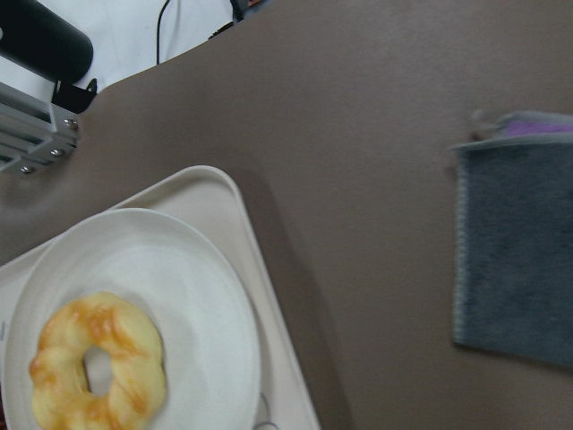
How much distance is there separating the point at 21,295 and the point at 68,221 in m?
0.066

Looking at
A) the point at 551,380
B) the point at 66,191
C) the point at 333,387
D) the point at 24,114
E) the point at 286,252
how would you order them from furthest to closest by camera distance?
the point at 66,191
the point at 24,114
the point at 286,252
the point at 333,387
the point at 551,380

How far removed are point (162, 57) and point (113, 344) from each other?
32.5 centimetres

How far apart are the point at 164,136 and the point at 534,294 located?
26.8 centimetres

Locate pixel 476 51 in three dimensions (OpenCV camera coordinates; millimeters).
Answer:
(113, -97, 248)

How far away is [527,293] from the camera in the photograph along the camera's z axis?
0.712 feet

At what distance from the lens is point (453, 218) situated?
0.238m

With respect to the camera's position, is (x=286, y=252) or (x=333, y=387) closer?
(x=333, y=387)

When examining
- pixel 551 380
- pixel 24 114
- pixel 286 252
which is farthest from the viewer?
pixel 24 114

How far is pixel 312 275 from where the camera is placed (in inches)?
10.35

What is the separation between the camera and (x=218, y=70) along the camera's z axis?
0.313 meters

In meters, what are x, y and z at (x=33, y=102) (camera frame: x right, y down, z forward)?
(-0.192, -0.084, 0.313)

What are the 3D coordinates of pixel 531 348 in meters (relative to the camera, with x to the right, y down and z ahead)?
(0.126, 0.070, 0.213)

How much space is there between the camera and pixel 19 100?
30.1cm

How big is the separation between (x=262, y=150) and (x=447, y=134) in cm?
12.0

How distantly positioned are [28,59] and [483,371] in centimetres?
52.0

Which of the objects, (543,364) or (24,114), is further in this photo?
(24,114)

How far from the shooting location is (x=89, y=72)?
497 mm

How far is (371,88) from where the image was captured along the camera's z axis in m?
0.268

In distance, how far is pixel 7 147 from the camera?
31.9 cm

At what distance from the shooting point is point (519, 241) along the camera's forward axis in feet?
0.729

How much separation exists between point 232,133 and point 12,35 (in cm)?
30.6

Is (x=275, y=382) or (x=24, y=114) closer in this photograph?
(x=275, y=382)
